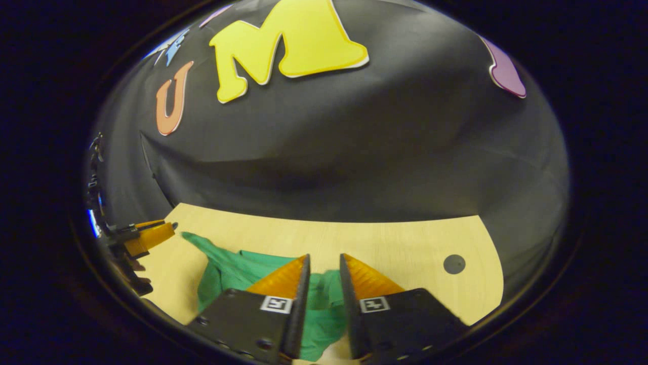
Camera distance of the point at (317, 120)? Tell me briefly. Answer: The point at (317, 120) is at a depth of 0.250 meters.
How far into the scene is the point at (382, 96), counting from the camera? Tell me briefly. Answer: The point at (382, 96) appears at a camera distance of 0.192 meters.
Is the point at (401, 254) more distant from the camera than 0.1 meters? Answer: yes
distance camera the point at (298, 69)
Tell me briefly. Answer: The point at (298, 69) appears at a camera distance of 0.193 meters.
